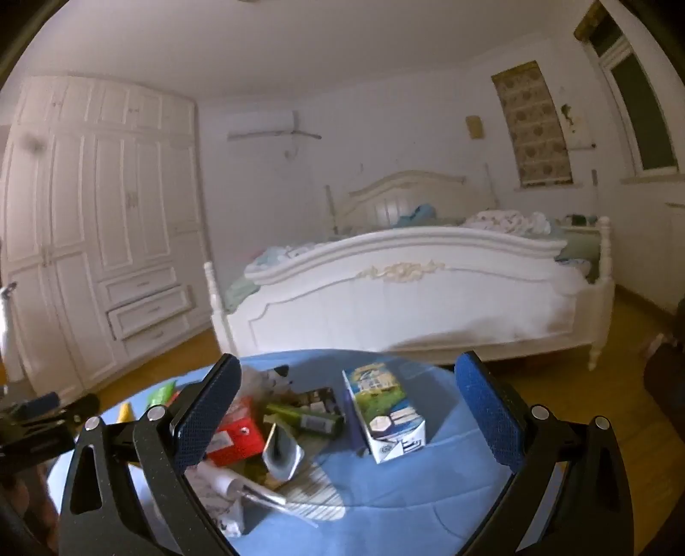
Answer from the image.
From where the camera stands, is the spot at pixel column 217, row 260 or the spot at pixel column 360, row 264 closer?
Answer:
spot at pixel column 360, row 264
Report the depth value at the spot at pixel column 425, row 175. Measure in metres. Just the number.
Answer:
2.65
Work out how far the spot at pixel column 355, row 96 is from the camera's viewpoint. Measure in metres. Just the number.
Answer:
2.63
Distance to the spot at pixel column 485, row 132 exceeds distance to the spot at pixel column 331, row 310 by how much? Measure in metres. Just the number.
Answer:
1.17
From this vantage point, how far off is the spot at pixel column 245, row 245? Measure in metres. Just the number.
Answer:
2.86
